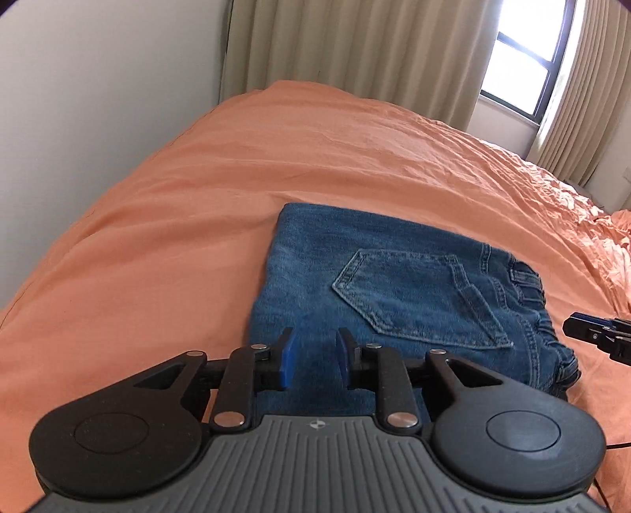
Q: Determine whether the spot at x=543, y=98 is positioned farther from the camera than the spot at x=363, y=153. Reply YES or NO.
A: YES
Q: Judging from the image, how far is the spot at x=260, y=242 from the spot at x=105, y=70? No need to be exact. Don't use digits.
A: eight hundred twenty-eight millimetres
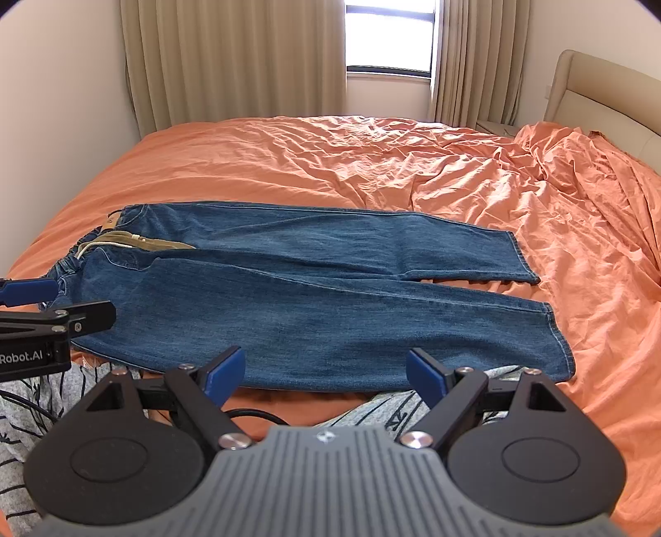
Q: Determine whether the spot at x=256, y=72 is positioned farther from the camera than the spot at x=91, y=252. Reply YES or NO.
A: YES
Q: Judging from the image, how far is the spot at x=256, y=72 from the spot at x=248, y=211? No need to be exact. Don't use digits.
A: one thousand three hundred ninety-eight millimetres
